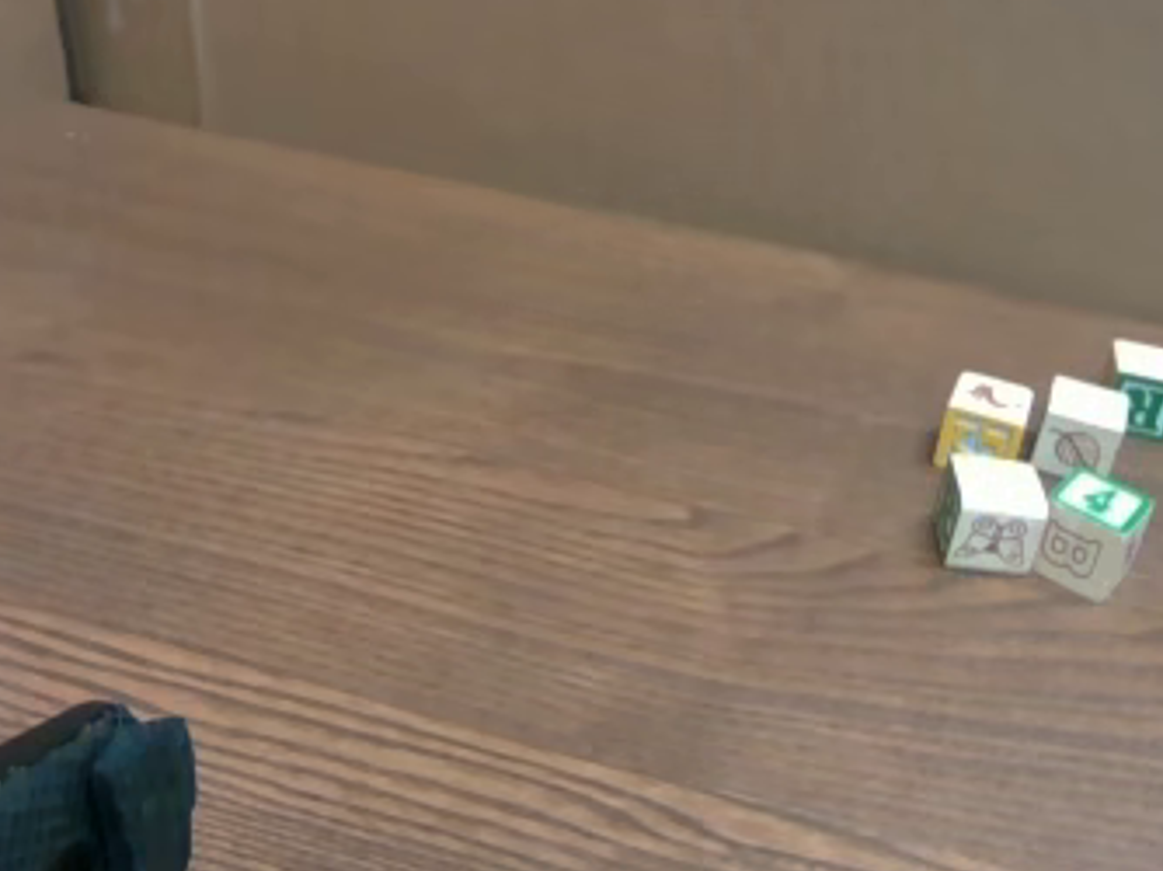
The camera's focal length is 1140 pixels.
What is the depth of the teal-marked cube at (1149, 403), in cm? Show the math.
Physical size: about 3.9 cm
Endpoints: (1149, 346), (1149, 437)
Size in pixels = 437 - 346 = 91 px
Depth = focal length * physical size / size in pixels = 1140 * 3.9 / 91 = 48.9 cm
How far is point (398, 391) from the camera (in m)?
0.455
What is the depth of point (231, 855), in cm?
26.9
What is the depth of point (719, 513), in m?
0.410
